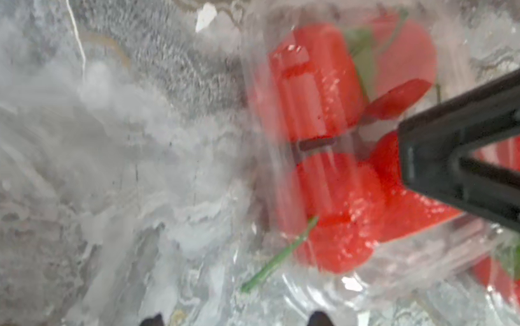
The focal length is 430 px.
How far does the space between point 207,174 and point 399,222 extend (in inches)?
2.74

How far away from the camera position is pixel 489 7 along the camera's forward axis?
25.3cm

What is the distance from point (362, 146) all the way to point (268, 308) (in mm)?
66

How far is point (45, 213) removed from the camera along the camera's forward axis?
0.434 ft

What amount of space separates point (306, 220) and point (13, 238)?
9.2cm

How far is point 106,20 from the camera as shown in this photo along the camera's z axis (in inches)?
5.61

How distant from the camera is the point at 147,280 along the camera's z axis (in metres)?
0.147

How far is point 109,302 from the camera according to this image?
141mm

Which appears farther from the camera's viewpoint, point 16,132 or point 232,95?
point 232,95

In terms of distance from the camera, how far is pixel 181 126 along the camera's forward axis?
0.155m

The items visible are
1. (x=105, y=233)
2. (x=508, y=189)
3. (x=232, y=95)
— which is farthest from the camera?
(x=232, y=95)

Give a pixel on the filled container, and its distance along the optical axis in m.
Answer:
(323, 95), 0.146 m

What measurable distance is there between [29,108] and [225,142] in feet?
0.226

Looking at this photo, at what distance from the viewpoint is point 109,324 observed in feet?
0.462

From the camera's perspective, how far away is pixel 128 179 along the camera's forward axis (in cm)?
14.5

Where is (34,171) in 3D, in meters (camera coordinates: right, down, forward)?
(-0.070, 0.002, 0.131)

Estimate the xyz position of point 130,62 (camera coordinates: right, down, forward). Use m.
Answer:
(-0.046, -0.034, 0.146)

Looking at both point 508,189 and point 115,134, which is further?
point 115,134
